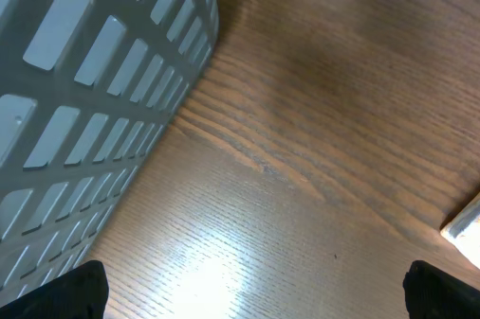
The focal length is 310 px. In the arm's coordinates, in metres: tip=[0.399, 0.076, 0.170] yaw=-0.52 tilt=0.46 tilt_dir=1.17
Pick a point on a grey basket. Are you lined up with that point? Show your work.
Grey basket: pixel (74, 71)
Going straight down, the gripper lands at: (263, 208)
Offset right in the image ≈ -0.059 m
Offset up in the image ≈ 0.067 m
Image right, in the arm's axes = (cos(yaw), sin(yaw)) = (cos(-0.52), sin(-0.52)) = (0.868, -0.497)
Image up, in the arm's axes = (-sin(yaw), cos(yaw)) = (0.497, 0.868)
Move = offset right * image right + offset up * image up = -0.059 * (0.868, -0.497) + 0.067 * (0.497, 0.868) = (-0.018, 0.087) m
New position = tip + move = (0.399, 0.076) + (-0.018, 0.087) = (0.381, 0.163) m
Distance to move = sqrt((-0.018)^2 + 0.087^2) = 0.089 m
Lined up (within 0.02 m)? 0.089 >= 0.02, so no
